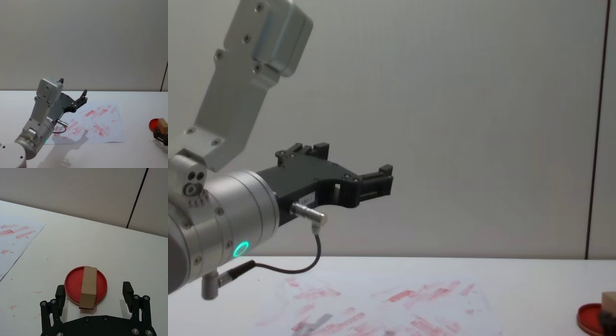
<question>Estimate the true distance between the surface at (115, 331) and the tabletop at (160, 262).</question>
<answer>Roughly 8.7 inches.</answer>
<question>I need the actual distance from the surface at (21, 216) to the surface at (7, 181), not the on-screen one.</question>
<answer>approx 3.8 inches</answer>
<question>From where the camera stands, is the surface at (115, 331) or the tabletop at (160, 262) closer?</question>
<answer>The nearer one is the surface at (115, 331).</answer>
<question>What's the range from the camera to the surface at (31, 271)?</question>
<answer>Roughly 9.2 inches from the viewpoint.</answer>
